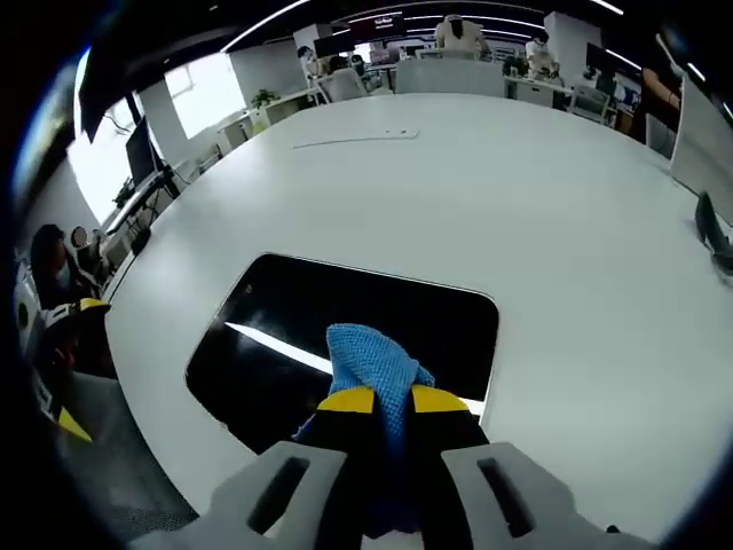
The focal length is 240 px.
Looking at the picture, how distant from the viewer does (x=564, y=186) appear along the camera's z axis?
23.4cm

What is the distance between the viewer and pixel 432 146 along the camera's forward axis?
1.145ft

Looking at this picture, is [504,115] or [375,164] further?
[504,115]

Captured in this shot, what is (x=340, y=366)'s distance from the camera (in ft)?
0.382

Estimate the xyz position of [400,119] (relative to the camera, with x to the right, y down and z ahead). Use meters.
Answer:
(0.054, -0.387, 0.493)

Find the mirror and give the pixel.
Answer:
(355, 332)

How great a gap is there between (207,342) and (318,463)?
0.611 feet

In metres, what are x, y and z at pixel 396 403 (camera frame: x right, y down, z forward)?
(0.008, 0.052, 0.090)

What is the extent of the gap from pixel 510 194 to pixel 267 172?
0.434m

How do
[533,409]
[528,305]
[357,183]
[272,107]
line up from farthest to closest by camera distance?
1. [272,107]
2. [357,183]
3. [528,305]
4. [533,409]

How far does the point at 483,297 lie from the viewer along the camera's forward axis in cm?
15.4

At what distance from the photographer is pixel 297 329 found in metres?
0.168

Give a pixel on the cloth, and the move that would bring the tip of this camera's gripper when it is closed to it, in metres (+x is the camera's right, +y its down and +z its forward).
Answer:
[372,372], offset (-0.014, -0.014, -0.028)

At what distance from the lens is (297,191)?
321mm

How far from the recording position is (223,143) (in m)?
3.314

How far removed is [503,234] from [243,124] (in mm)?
4993

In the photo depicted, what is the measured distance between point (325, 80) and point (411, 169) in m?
1.874

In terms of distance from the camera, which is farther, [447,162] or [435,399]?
[447,162]

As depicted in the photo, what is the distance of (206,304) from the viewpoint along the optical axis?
0.694 feet
